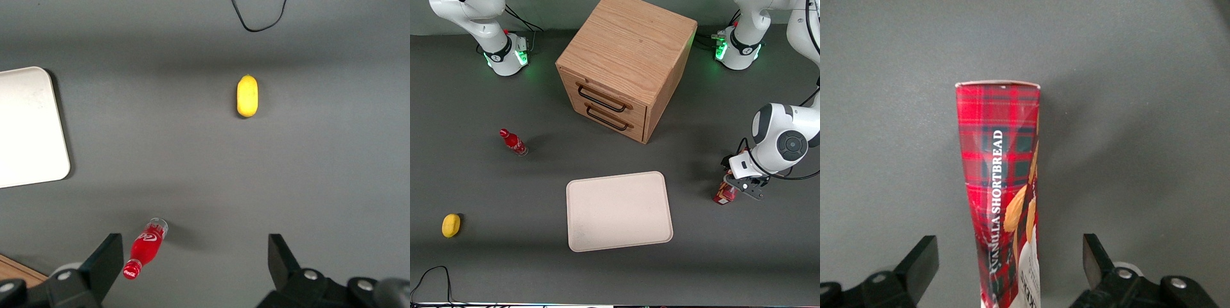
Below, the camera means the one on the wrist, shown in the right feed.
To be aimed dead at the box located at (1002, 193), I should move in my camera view up.
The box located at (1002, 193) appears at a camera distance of 12.0 cm.
